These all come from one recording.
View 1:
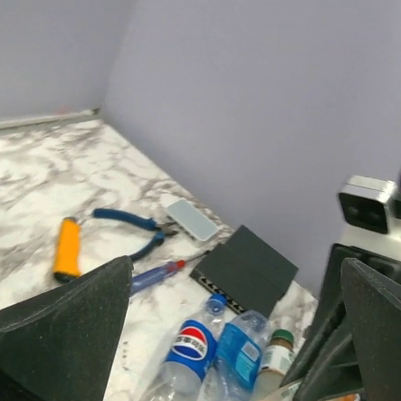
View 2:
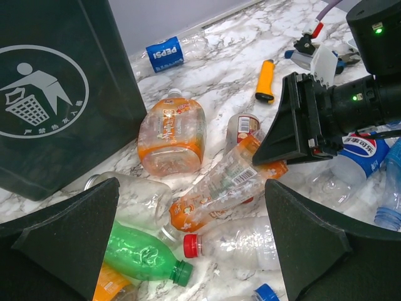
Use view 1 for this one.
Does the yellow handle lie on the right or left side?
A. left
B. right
A. left
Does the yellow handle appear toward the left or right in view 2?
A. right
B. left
A. right
